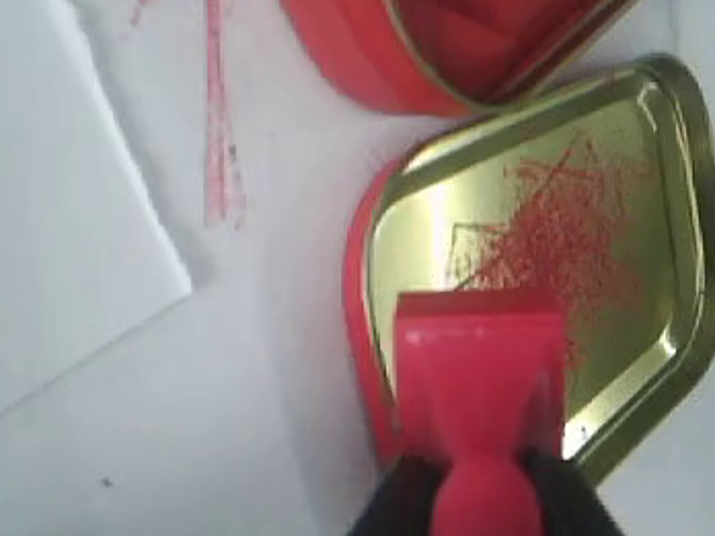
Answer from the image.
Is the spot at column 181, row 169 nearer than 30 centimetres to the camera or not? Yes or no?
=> Yes.
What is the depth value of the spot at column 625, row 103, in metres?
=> 0.236 metres.
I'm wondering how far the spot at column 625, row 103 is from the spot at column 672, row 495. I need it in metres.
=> 0.103 metres.
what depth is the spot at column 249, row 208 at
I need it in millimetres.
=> 155 millimetres.
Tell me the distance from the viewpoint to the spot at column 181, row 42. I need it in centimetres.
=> 14.7 centimetres.
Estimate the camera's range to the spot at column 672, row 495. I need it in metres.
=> 0.257 metres.
